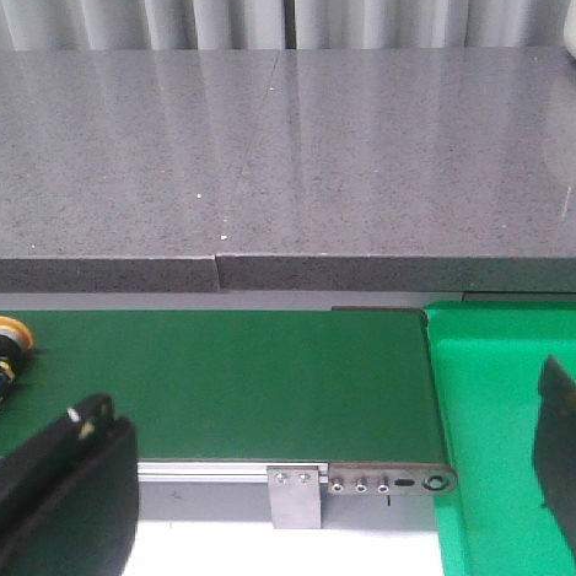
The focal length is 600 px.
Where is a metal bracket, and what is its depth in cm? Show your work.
Location: (292, 486)
Edges: (269, 498), (320, 495)
Apparent size = √((320 − 269)² + (498 − 495)²) = 51 px
True size ≈ 3.3 cm
Depth = focal length × true size / apparent size = 600 × 3.3 / 51 = 38.8 cm
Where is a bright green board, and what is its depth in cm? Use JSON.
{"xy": [292, 386], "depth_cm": 43.7}
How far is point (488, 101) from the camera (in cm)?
82.1
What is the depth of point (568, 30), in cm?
90.2
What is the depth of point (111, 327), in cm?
48.9
